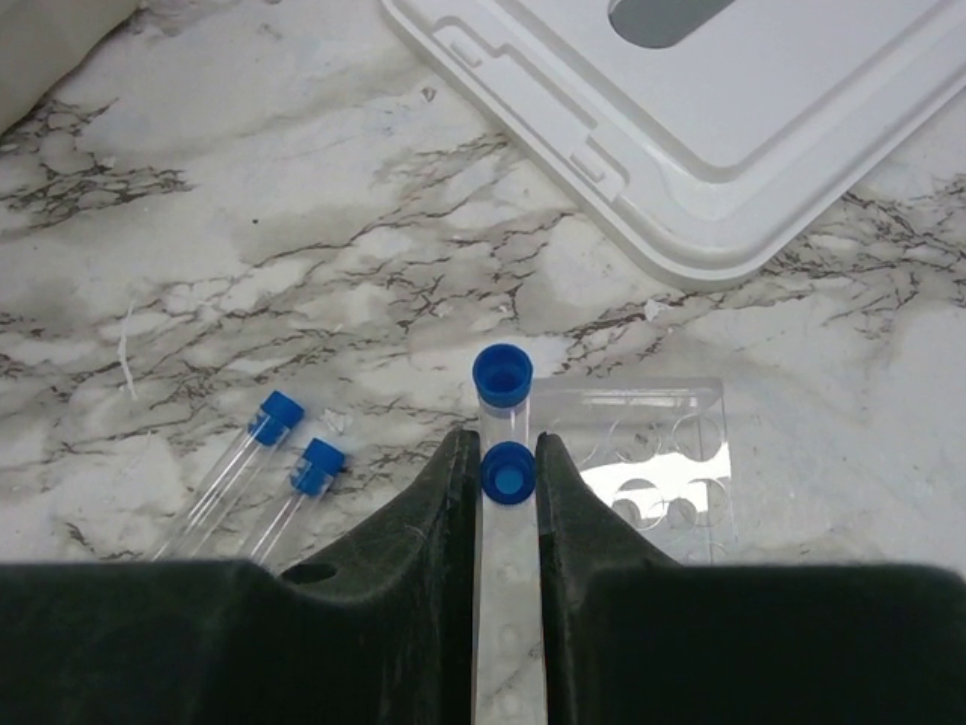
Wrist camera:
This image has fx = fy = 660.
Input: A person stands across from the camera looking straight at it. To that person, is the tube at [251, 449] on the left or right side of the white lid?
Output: Right.
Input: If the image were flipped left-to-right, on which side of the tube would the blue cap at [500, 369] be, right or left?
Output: Left.
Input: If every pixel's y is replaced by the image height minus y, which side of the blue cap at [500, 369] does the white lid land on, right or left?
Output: Right.
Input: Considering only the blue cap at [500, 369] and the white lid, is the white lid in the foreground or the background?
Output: The background.
